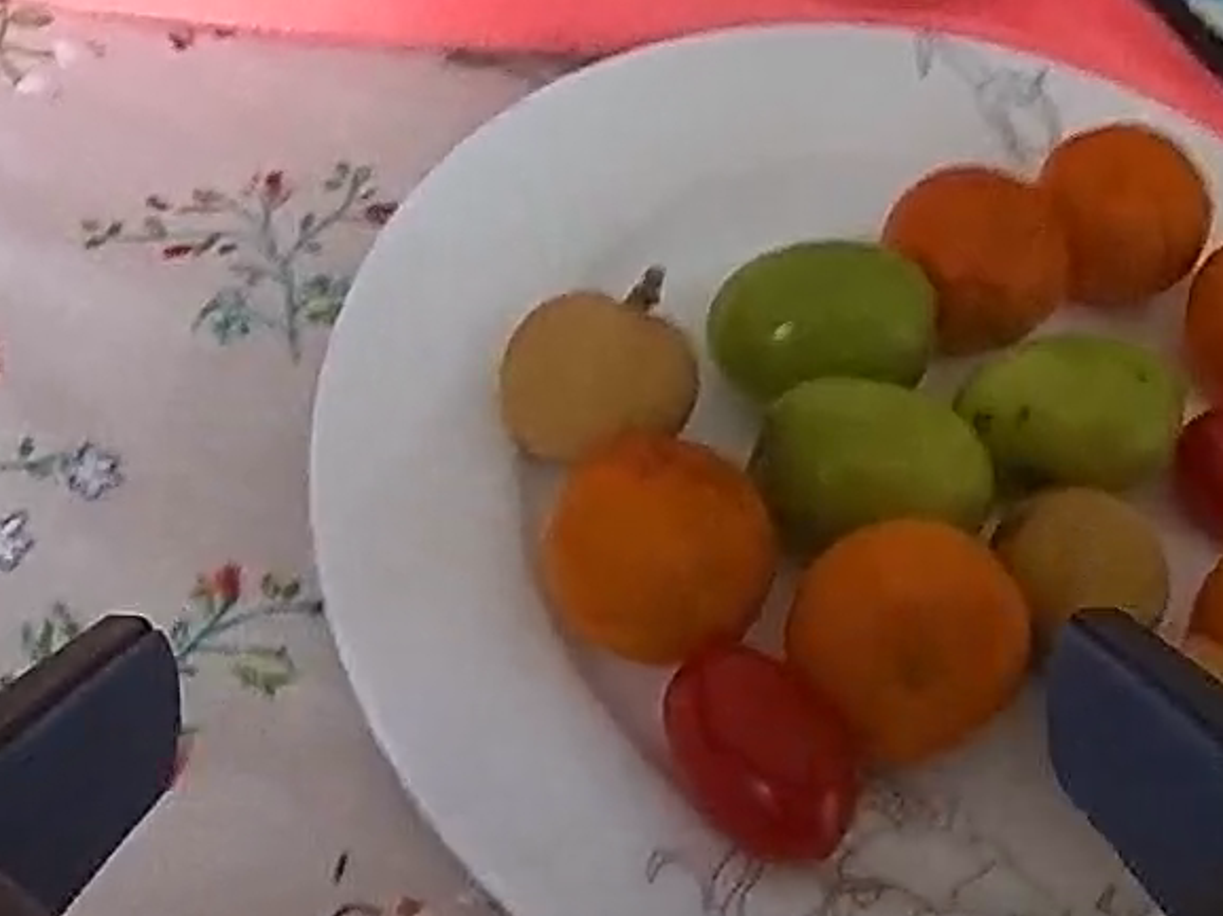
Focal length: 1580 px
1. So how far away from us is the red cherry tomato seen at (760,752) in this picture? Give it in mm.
The depth is 194 millimetres.
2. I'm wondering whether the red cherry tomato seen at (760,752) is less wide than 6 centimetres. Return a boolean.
True
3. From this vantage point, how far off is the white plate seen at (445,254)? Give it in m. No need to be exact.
Around 0.25 metres.
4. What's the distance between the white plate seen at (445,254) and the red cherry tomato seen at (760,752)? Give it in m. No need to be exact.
I get 0.10 metres.
